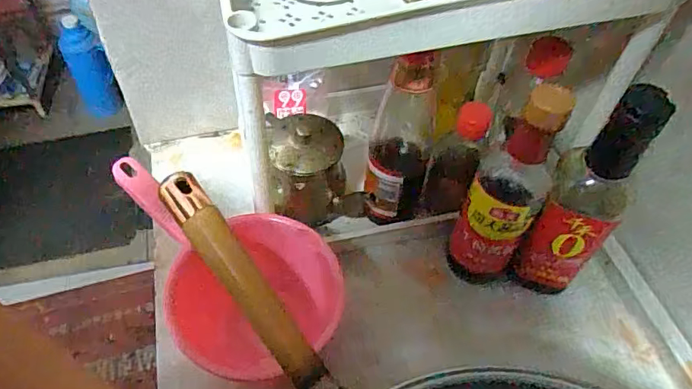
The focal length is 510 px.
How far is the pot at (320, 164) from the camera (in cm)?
56.1
